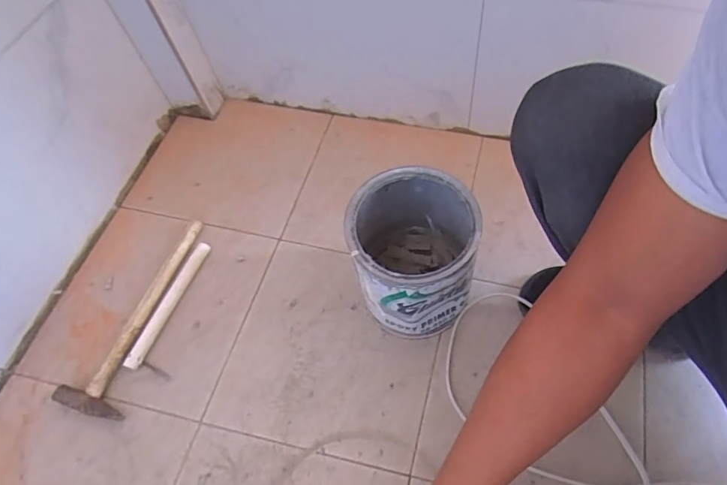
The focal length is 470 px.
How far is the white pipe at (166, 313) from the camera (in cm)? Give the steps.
Edges: (206, 244), (129, 369)
True size ≈ 22.6 cm
Apparent size = √((206 - 129)² + (369 - 244)²) = 147 px
Depth = focal length · true size / apparent size = 470 · 22.6 / 147 = 72.3 cm
